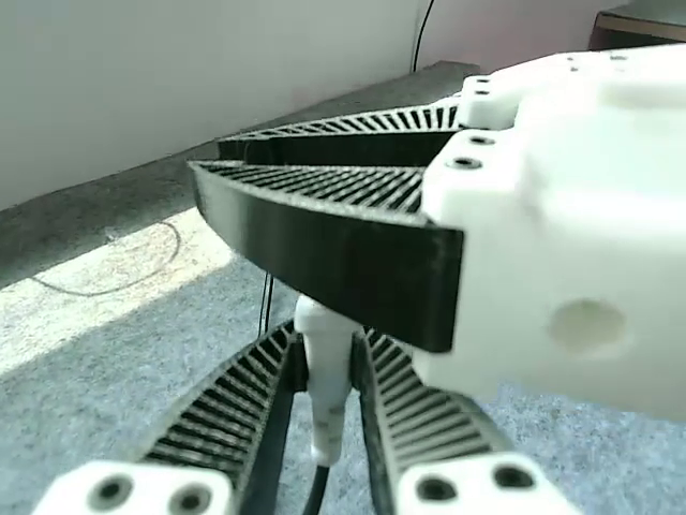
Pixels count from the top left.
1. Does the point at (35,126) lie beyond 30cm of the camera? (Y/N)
Y
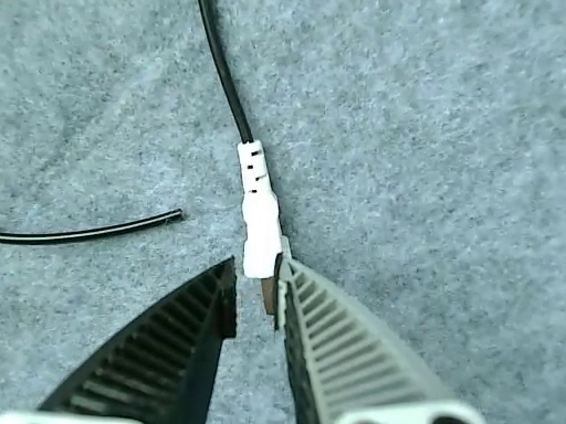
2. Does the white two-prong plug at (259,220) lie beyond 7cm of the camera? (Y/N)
Y
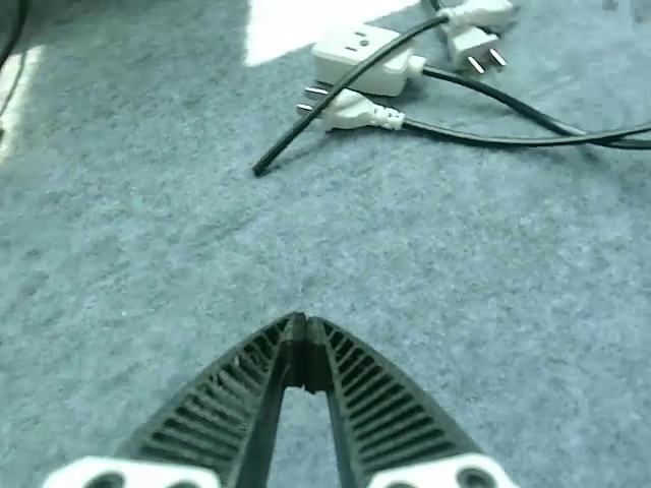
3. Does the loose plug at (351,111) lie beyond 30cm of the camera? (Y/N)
N
